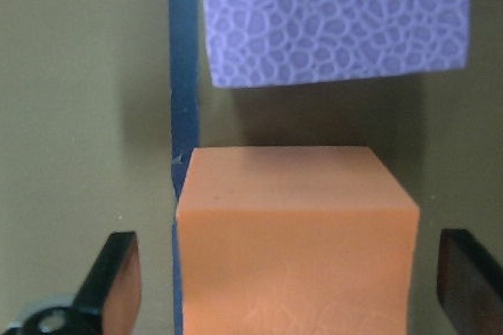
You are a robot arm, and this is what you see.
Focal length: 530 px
**Question:** Compute the distance from the fingertips to the orange block at [292, 244]. Reply in plain English.
**Answer:** The gap from the gripper tips to the orange block at [292, 244] is around 2.6 centimetres.

